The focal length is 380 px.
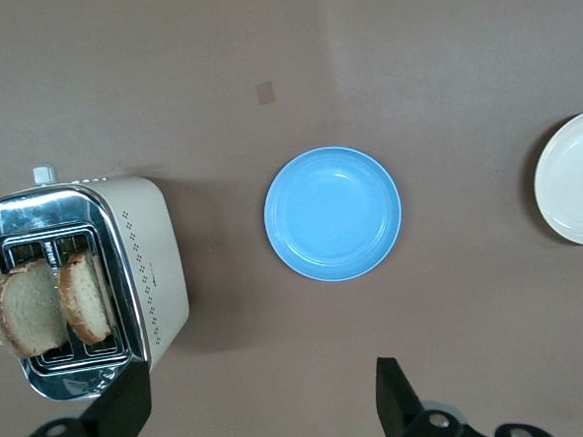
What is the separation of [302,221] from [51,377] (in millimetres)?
373

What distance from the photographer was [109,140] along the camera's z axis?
22.52 inches

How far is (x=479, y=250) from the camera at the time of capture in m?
0.586

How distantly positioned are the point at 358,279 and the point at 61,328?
406 millimetres

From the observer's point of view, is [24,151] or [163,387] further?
[163,387]

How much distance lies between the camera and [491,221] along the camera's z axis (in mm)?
578

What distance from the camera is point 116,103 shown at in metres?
0.563

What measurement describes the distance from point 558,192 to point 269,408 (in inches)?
22.15

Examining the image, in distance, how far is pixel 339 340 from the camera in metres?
0.614

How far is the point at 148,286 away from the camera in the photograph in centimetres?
45.9

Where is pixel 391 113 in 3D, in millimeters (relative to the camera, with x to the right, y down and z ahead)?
(145, -152, 557)

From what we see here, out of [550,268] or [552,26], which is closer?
[552,26]

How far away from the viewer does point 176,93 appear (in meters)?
0.559

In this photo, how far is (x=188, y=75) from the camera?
0.555 meters

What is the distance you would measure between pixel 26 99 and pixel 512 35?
711 millimetres

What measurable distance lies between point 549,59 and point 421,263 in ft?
1.122

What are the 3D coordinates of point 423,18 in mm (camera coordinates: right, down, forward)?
(185, -281, 536)

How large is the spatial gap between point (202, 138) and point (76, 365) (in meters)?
0.339

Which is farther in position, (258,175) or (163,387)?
(163,387)

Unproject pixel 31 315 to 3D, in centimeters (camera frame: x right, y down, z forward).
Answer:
(-28.1, 10.4, 40.7)

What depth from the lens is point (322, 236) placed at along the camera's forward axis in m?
0.579

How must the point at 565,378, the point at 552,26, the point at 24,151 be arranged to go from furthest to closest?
the point at 565,378, the point at 24,151, the point at 552,26

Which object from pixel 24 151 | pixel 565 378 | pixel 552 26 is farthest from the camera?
pixel 565 378
